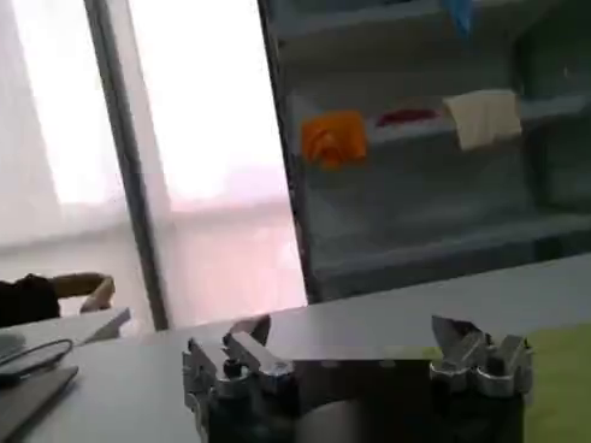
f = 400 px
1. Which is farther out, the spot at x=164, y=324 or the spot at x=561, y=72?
The spot at x=164, y=324.
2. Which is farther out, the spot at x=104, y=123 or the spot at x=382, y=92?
The spot at x=104, y=123.
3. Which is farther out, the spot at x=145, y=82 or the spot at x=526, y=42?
The spot at x=145, y=82.
